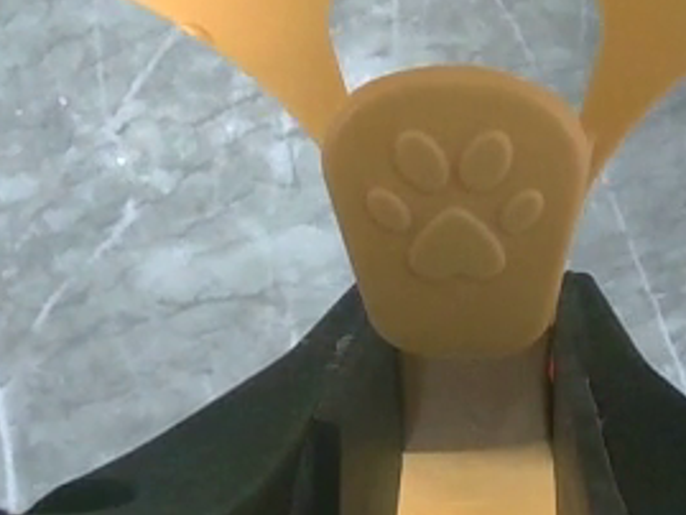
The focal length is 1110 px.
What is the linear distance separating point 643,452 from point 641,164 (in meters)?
0.176

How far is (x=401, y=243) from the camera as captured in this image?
0.360ft

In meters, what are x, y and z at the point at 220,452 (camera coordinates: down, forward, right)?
(0.015, 0.089, -0.009)

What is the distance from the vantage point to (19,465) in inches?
12.33

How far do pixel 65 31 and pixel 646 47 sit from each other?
0.584 ft

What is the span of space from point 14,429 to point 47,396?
0.048 ft

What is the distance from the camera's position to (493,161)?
10.2cm

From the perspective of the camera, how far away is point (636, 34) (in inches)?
3.68

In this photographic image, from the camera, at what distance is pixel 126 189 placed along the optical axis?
26.6 centimetres

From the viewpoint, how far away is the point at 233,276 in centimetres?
27.6

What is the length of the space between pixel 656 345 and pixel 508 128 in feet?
0.622

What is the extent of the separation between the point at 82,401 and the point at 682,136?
0.165 meters

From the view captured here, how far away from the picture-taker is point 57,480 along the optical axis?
1.031 ft

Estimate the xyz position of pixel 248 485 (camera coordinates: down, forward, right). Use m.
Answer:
(0.016, 0.081, -0.006)

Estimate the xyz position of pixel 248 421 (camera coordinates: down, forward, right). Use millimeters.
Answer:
(13, 96, -7)

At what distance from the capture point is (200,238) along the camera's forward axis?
0.889ft

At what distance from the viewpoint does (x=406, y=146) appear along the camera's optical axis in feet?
0.333
